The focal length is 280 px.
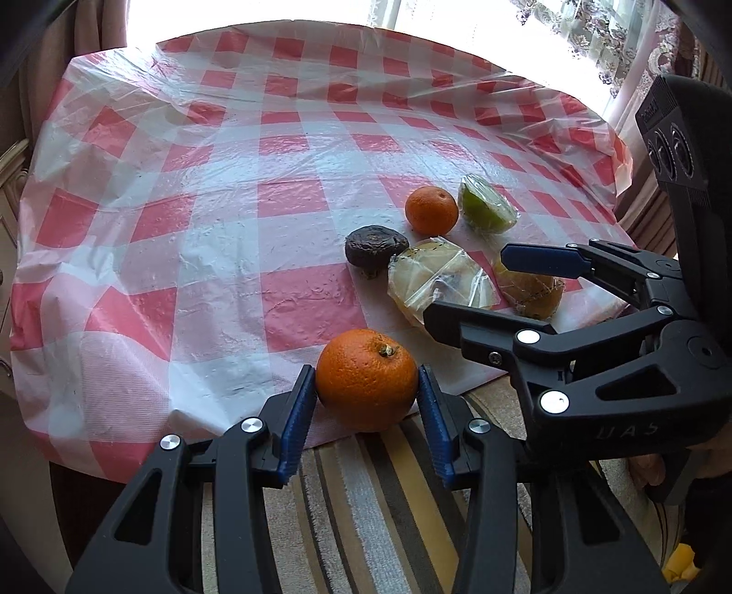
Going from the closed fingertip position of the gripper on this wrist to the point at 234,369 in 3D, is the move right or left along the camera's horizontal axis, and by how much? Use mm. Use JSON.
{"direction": "left", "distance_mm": 67}

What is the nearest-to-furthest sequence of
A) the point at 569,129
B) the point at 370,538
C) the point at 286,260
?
1. the point at 370,538
2. the point at 286,260
3. the point at 569,129

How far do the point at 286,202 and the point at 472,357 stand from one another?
184mm

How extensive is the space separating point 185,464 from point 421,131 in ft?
1.50

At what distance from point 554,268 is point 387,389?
0.410 feet

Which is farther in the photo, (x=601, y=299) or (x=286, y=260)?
(x=601, y=299)

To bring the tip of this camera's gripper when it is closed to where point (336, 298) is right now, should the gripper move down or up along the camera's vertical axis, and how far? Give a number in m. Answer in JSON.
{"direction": "up", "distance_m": 0.038}

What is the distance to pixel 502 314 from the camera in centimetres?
9.1

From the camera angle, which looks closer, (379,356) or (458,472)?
(458,472)

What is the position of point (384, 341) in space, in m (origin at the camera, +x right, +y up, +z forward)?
(0.007, -0.015, 0.113)

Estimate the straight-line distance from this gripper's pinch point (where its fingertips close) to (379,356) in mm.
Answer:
29

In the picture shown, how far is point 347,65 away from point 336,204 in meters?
0.43

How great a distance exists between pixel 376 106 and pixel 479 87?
0.28 meters

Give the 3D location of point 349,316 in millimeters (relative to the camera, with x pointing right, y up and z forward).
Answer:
(-10, -8, 160)

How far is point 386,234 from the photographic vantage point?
173mm

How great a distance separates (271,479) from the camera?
62 mm

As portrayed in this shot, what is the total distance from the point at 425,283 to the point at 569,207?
1.211ft

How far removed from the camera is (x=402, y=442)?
11.8 cm

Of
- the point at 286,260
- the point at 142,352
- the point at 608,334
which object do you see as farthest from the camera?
the point at 286,260

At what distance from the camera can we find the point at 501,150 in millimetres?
408

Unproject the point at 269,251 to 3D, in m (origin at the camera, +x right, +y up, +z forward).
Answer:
(-0.065, 0.034, 0.177)

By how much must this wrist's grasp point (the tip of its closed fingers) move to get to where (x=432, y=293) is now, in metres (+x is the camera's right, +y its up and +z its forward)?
(0.034, 0.040, 0.014)

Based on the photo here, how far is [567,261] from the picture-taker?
133mm

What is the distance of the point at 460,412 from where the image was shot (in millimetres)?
84

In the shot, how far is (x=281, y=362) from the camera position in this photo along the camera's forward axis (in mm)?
137

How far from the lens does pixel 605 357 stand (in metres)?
0.06

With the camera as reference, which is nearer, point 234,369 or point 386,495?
point 386,495
